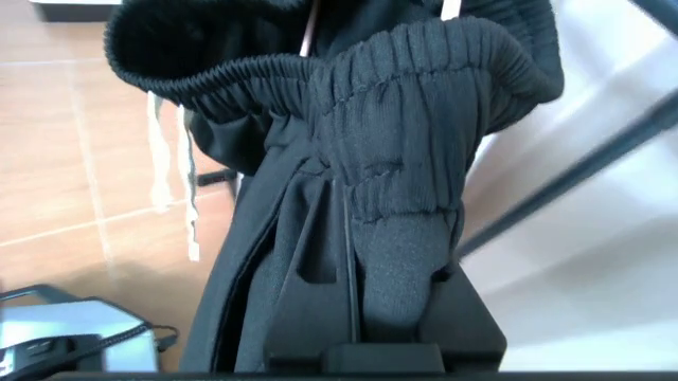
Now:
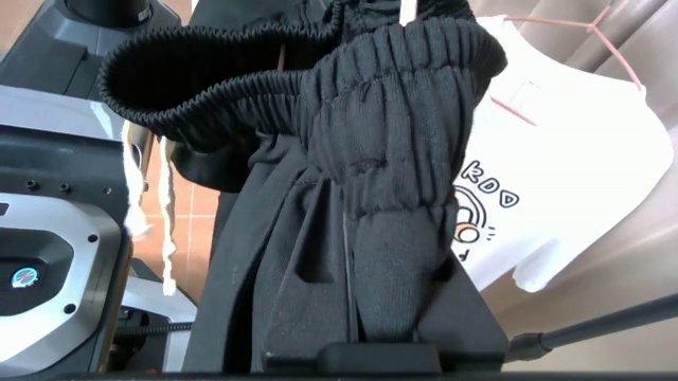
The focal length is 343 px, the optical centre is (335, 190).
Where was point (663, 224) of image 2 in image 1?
[537, 128]
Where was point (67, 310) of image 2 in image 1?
out of view
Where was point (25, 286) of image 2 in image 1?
out of view
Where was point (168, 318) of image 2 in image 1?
[99, 334]
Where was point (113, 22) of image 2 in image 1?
out of view
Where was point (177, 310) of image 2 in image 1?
[107, 324]
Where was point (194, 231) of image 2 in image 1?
[109, 236]
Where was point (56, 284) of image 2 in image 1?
out of view
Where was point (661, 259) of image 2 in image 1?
[540, 159]
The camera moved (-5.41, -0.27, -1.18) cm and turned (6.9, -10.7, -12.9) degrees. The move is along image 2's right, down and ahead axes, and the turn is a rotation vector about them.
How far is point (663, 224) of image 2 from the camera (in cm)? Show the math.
Match in image 1: (537, 128)
Lens distortion: too large to triangulate
Depth by eye ≈ 51.3 cm
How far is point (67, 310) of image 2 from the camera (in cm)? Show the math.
Match in image 1: out of view, so can't triangulate
Depth by eye ≈ 27.0 cm
